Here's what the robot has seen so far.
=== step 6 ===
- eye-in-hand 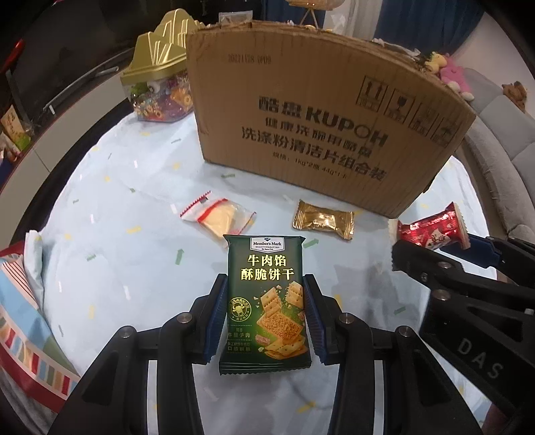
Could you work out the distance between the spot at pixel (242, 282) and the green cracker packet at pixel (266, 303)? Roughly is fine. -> They're about 18 millimetres apart.
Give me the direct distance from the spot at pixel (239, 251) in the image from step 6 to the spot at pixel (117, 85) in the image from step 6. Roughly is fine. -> Just about 1350 millimetres.
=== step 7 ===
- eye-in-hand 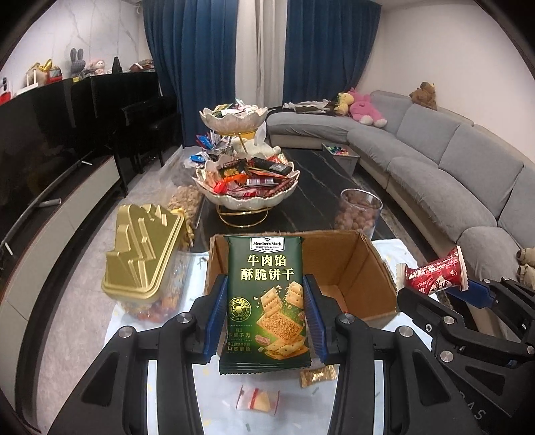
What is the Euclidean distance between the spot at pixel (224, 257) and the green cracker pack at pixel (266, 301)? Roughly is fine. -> It comes to 215 millimetres.
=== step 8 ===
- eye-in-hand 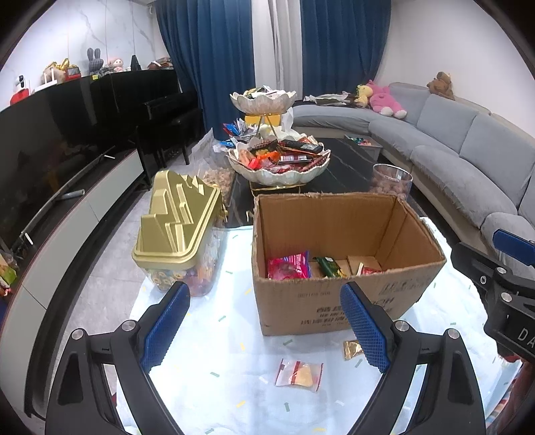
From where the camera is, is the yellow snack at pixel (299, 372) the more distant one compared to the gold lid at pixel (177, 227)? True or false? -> False
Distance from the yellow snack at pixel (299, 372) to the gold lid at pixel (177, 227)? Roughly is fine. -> About 271 millimetres, straight-line.
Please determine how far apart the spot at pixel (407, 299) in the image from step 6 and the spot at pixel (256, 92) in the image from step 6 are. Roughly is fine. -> My estimate is 229 millimetres.
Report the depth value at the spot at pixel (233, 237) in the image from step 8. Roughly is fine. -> It's 454 millimetres away.
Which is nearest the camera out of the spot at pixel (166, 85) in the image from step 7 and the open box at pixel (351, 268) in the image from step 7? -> The closer one is the open box at pixel (351, 268) in the image from step 7.
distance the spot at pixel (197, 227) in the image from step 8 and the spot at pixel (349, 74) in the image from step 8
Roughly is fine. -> Around 2808 millimetres, point to point.
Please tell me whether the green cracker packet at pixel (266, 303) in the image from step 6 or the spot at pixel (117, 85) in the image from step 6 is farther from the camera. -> It would be the spot at pixel (117, 85) in the image from step 6.
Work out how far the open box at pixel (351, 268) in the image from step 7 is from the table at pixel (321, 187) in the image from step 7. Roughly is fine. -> About 443 millimetres apart.
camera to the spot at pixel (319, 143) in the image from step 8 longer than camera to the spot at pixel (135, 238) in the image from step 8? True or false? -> False
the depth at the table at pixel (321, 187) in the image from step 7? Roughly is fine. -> The depth is 722 millimetres.
